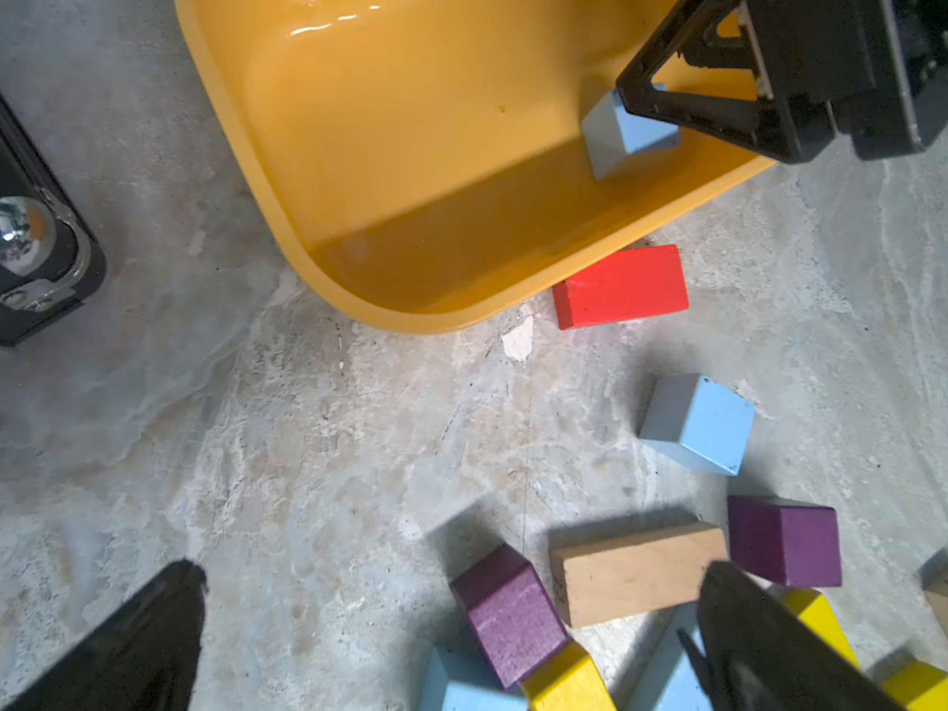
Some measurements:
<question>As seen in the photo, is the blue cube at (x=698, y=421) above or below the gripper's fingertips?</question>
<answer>Above.</answer>
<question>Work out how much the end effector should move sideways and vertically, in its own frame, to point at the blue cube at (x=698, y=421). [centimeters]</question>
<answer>10.3 cm right, 4.9 cm down.</answer>
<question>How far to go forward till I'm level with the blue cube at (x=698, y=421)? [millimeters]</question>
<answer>~101 mm.</answer>
